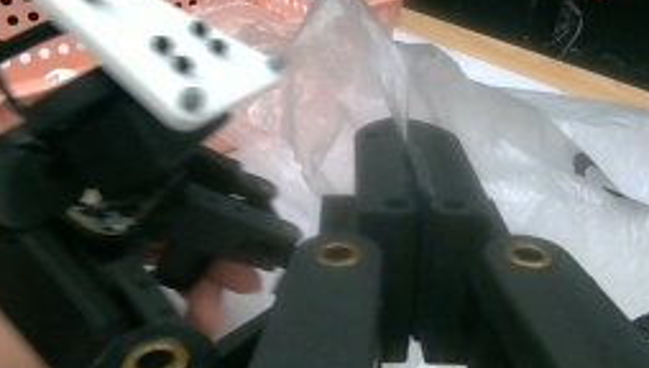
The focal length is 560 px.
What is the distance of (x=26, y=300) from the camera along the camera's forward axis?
0.482 feet

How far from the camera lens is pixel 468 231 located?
7.8 cm

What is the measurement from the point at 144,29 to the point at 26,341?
88 mm

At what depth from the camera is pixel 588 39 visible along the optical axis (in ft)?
5.957

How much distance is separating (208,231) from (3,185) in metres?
0.068

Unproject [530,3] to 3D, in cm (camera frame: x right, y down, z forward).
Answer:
(63.1, -55.2, 163.7)

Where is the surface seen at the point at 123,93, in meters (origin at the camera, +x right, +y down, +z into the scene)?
(-0.052, -0.024, 0.147)

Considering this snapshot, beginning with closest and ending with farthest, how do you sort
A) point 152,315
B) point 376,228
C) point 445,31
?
point 376,228, point 152,315, point 445,31

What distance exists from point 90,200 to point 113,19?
0.053 meters

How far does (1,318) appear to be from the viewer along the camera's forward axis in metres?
0.158

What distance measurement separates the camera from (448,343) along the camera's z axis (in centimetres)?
8.2

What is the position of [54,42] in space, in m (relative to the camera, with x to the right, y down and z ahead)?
(-0.221, -0.117, 0.462)

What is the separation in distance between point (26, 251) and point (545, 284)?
0.126 m

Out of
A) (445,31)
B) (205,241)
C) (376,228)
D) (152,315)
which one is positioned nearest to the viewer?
(376,228)

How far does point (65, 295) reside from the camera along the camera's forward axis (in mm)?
144

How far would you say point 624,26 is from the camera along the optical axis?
1711 mm

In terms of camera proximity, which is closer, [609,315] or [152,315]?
[609,315]

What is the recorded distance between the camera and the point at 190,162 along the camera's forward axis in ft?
0.680

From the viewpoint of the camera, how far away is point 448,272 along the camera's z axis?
7.9 centimetres

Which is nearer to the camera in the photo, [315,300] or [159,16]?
[315,300]

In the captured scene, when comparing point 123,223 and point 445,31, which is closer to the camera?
point 123,223

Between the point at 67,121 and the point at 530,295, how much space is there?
122 millimetres
